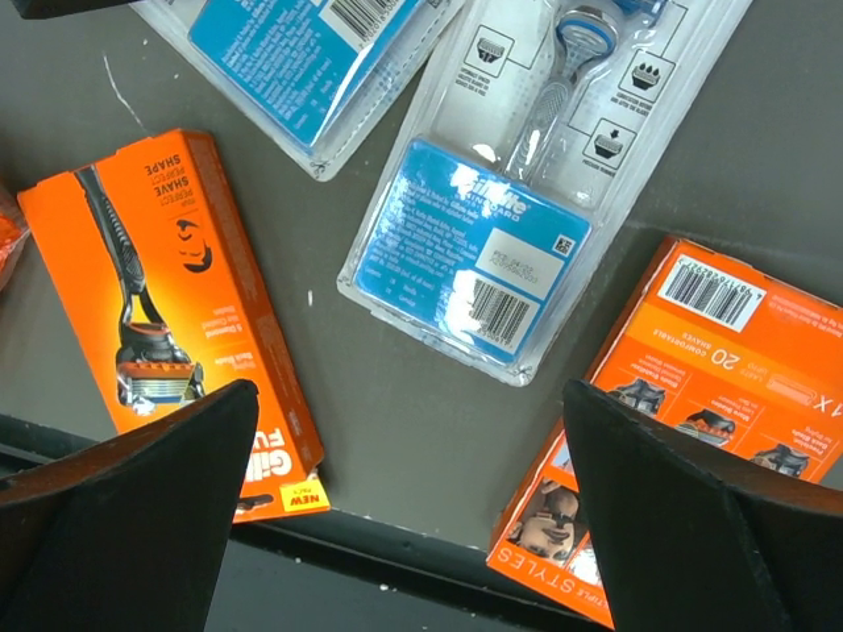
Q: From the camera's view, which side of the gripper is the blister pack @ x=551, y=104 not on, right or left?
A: Left.
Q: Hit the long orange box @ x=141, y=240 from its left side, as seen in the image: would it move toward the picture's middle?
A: Yes.
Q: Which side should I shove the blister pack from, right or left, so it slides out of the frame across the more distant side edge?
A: Right.
